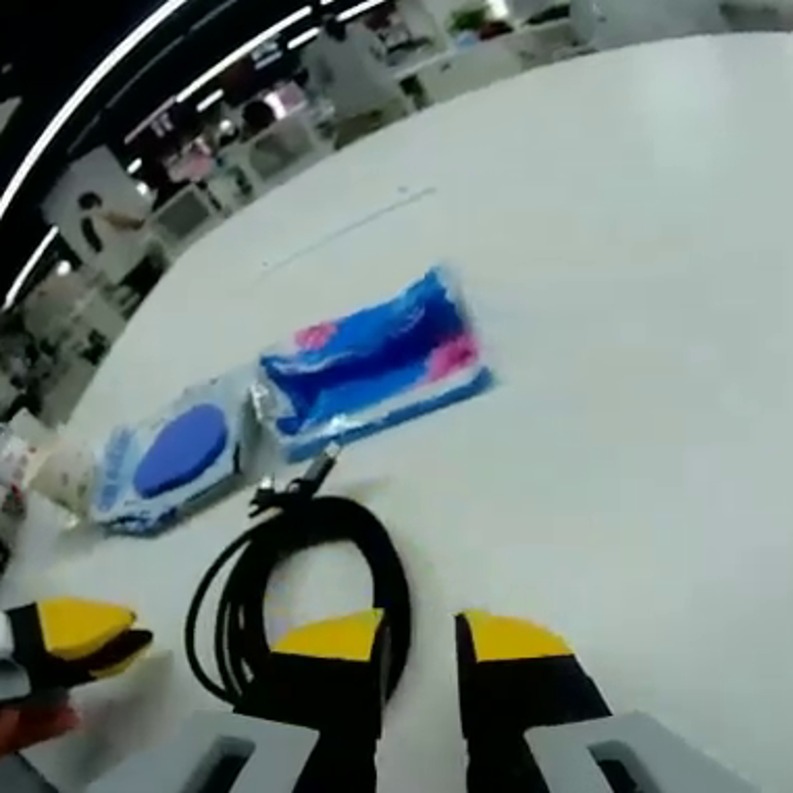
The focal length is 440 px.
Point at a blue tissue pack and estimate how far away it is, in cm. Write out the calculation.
Position in the image: (398, 361)
Edge pixels: (263, 404), (471, 324)
Span in pixels = √((471 - 263)² + (404 - 324)²) = 223 px
Actual span ≈ 13.3 cm
Distance = focal length · actual span / span in pixels = 440 · 13.3 / 223 = 26.2 cm
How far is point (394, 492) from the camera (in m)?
0.20
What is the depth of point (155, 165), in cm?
265.7
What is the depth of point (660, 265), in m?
0.21
